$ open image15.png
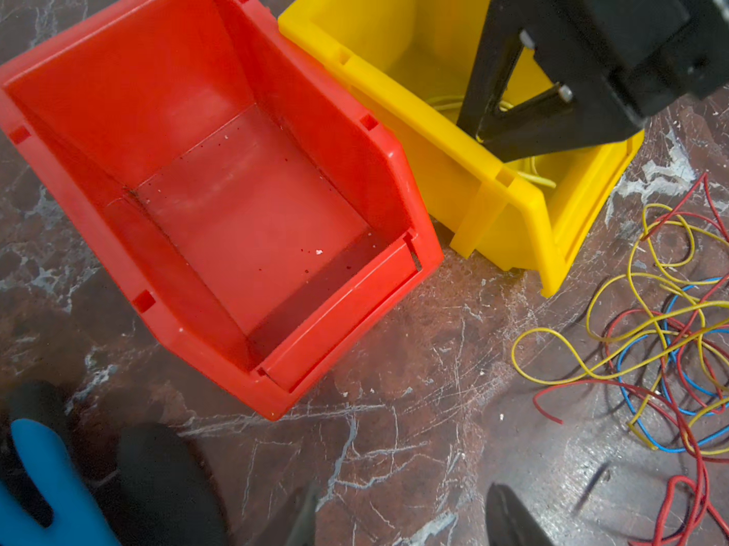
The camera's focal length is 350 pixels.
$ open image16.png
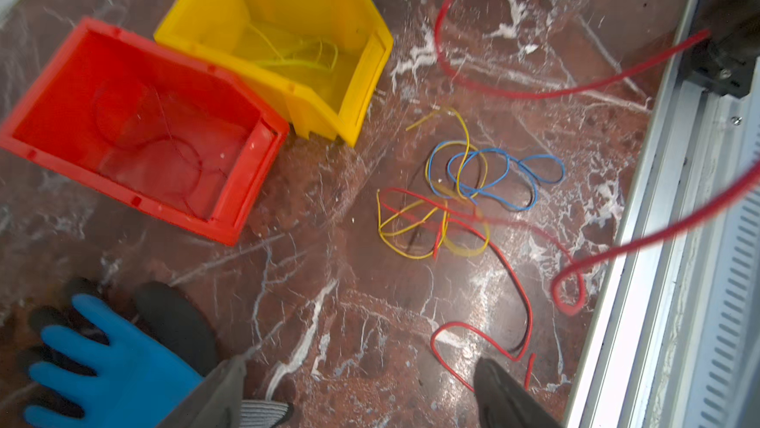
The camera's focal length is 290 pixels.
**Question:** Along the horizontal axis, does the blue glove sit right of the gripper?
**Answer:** No

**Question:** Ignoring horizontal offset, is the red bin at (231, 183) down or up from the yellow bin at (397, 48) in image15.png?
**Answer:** Down

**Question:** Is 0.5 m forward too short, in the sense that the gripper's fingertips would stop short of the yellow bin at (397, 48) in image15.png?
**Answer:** No

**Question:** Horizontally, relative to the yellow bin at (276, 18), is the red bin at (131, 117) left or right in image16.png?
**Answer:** Left

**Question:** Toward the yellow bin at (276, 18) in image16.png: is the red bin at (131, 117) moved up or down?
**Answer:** Up

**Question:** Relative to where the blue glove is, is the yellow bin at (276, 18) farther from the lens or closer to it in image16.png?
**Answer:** Farther

